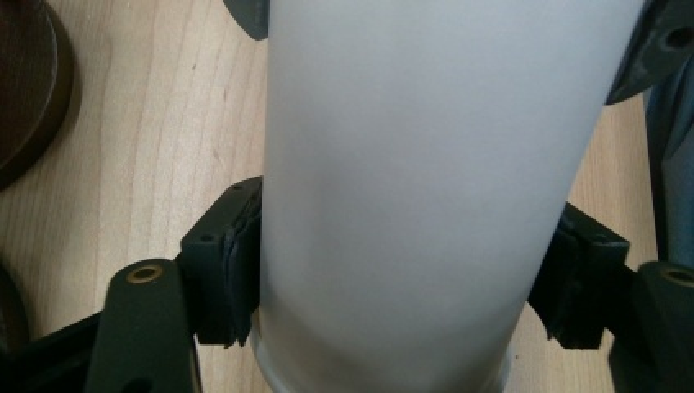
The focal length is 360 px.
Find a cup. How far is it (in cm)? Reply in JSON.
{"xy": [418, 189], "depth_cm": 4.0}
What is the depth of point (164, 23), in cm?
14.8
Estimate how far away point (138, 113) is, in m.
0.140
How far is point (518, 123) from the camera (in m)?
0.038
